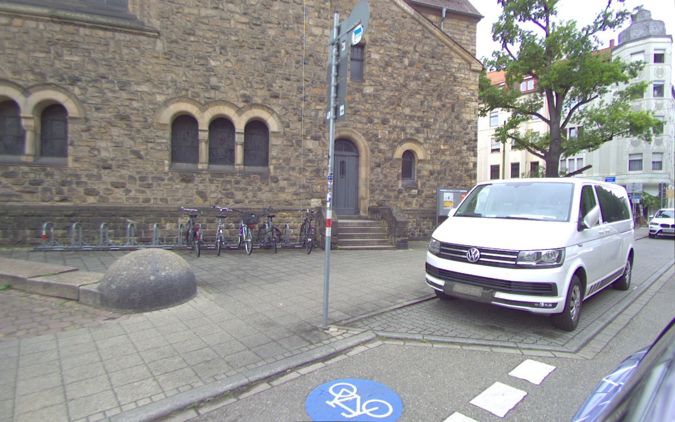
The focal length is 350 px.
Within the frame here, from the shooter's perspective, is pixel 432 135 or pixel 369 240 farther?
pixel 432 135

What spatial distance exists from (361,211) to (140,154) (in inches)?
284

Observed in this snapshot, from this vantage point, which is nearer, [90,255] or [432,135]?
[90,255]

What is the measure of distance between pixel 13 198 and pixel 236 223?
5.49m

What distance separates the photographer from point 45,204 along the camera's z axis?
9.04 meters

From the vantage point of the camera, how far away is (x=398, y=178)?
1311 centimetres

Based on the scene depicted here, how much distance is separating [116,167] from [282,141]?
4.62 m

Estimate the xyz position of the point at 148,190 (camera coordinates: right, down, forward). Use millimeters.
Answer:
(-5155, -448, 9767)

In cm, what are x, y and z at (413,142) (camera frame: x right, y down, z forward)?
(306, -234, 1327)

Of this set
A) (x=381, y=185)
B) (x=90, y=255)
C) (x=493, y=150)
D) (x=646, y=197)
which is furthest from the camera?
(x=493, y=150)

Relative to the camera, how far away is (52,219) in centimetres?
906

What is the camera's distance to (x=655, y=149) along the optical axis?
3545 centimetres

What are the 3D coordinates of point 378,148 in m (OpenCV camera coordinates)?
(1.67, -2.08, 12.82)

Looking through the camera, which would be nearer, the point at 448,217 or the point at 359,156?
the point at 448,217

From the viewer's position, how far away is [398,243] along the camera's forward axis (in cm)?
1061

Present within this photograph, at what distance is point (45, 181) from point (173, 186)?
3042mm

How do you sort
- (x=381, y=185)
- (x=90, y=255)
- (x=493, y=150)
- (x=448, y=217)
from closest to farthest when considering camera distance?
(x=448, y=217), (x=90, y=255), (x=381, y=185), (x=493, y=150)

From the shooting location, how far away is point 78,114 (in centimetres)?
930

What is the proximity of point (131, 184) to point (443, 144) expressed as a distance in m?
10.8

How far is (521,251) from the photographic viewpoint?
4.11 metres

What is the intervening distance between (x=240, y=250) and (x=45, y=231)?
4.96 metres

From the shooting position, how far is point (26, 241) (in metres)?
8.86

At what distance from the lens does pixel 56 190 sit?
913 cm
